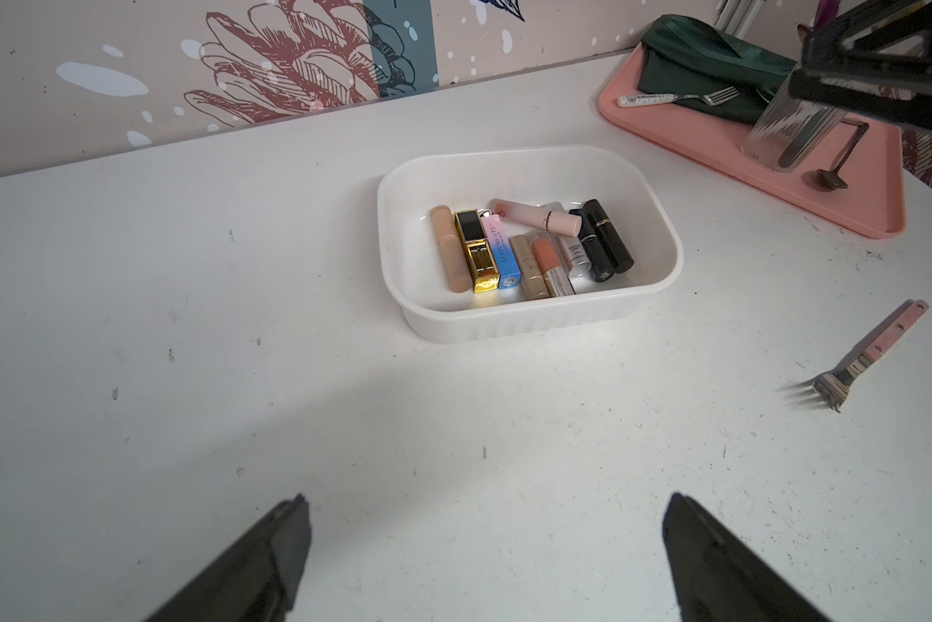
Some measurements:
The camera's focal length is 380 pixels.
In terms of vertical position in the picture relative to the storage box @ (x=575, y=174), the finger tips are further down.
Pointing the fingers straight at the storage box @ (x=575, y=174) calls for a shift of 0.09 metres to the right and 0.02 metres up.
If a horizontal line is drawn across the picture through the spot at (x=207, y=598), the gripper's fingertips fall above it.
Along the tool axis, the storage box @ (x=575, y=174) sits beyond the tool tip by 0.33 metres.
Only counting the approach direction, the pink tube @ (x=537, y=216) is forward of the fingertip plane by 0.30 metres.
